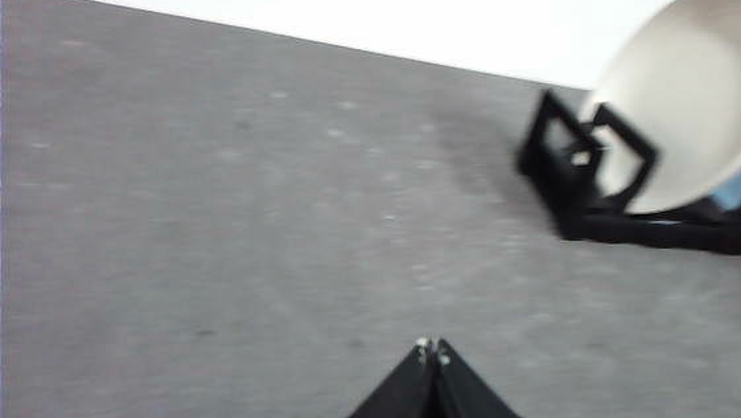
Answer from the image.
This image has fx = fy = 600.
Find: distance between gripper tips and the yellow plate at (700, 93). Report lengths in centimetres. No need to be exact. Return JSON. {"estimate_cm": 45}
